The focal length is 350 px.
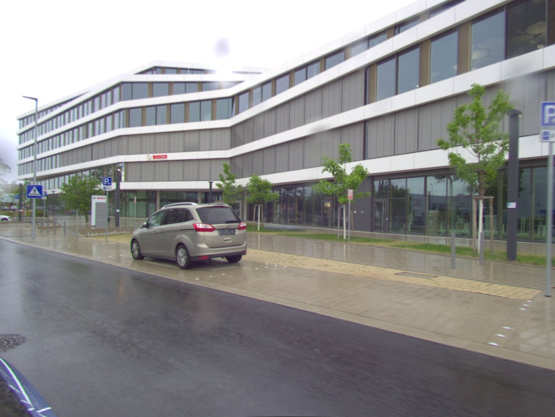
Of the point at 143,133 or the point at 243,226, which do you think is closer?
the point at 243,226

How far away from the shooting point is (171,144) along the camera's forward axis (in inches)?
2091

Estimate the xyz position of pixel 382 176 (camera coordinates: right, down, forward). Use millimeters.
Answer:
(8164, -2459, 26725)

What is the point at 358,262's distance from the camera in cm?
976

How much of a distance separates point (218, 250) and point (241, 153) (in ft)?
123

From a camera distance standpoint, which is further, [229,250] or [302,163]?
[302,163]

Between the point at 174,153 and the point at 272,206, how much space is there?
1976cm

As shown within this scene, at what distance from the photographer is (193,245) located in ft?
27.8

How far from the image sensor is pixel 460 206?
54908 mm

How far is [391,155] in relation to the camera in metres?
25.1

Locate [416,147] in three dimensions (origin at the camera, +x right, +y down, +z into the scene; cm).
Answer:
(947, -405, 2318)

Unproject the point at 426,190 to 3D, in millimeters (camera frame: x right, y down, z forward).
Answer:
(10229, -1198, 23349)

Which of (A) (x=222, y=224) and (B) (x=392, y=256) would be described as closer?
(A) (x=222, y=224)

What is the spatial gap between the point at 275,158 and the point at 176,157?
20.1m

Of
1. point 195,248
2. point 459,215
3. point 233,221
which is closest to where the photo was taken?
point 195,248

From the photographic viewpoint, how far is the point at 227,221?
896cm

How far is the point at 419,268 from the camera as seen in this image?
872cm

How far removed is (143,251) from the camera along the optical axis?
10.4 m

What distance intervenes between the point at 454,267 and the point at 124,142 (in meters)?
57.3

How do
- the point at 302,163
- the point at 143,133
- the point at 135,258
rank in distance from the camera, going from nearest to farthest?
the point at 135,258 < the point at 302,163 < the point at 143,133

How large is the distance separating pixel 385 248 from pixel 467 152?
10.3m

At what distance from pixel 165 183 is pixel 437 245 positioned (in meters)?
45.1

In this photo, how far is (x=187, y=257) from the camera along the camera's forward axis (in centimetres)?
854
